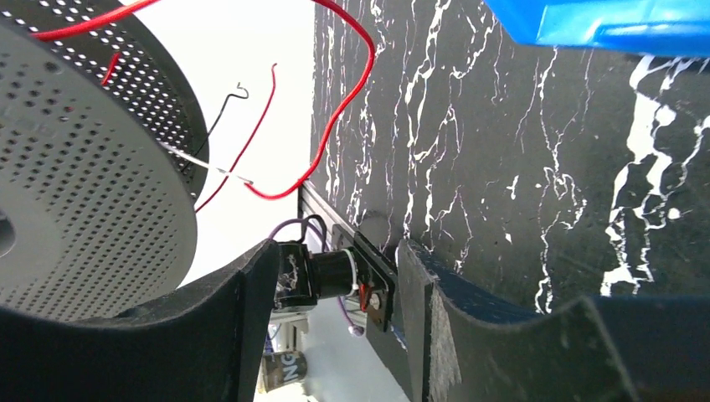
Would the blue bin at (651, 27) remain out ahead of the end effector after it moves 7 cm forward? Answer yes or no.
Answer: no
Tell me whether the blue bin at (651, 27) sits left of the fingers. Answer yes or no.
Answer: no
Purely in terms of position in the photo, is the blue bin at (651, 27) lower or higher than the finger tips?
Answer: higher
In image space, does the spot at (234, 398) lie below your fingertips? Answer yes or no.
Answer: yes
